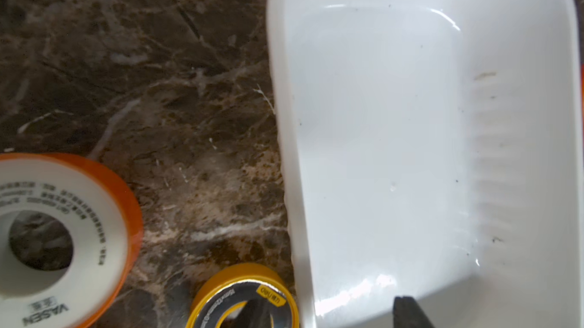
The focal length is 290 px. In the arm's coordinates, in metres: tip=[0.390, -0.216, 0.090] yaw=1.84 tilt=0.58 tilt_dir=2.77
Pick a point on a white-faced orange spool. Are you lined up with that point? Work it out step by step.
White-faced orange spool: at (1, 310)
Where the gripper would land: (317, 293)
Offset right in the image ≈ -0.109 m
Offset up in the image ≈ -0.006 m
Image right, in the arm's axes = (cos(yaw), sin(yaw)) = (cos(1.84), sin(1.84)) = (-0.266, 0.964)
Image up, in the arm's axes = (-sin(yaw), cos(yaw)) = (-0.964, -0.266)
Move = offset right × image right + offset up × image up = -0.109 × (-0.266, 0.964) + (-0.006) × (-0.964, -0.266) = (0.035, -0.103) m
New position = tip + move = (0.390, -0.216) + (0.035, -0.103) = (0.425, -0.319) m
Length of the move = √(0.035² + (-0.103)²) = 0.109 m
Lined up (within 0.02 m)? 0.109 ≥ 0.02, so no
